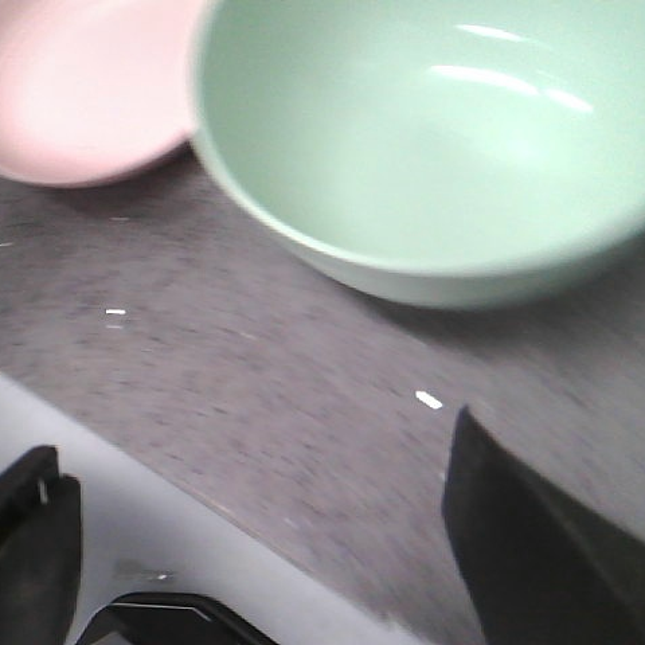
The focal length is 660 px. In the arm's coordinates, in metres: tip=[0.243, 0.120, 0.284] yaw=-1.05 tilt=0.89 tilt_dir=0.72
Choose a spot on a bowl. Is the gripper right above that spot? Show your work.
Bowl: pixel (458, 155)
Spot straight below the gripper: (363, 592)
Offset right in the image ≈ 0.067 m
Offset up in the image ≈ 0.191 m
Image right, in the arm's axes = (cos(yaw), sin(yaw)) = (cos(-1.05), sin(-1.05)) = (0.498, -0.867)
Image up, in the arm's axes = (-sin(yaw), cos(yaw)) = (0.867, 0.498)
Move = offset right * image right + offset up * image up = 0.067 * (0.498, -0.867) + 0.191 * (0.867, 0.498) = (0.199, 0.037) m
Target = tip + move = (0.243, 0.120) + (0.199, 0.037) = (0.442, 0.157) m
Length of the move = sqrt(0.199^2 + 0.037^2) = 0.202 m
Lined up (within 0.02 m)? 0.202 >= 0.02, so no
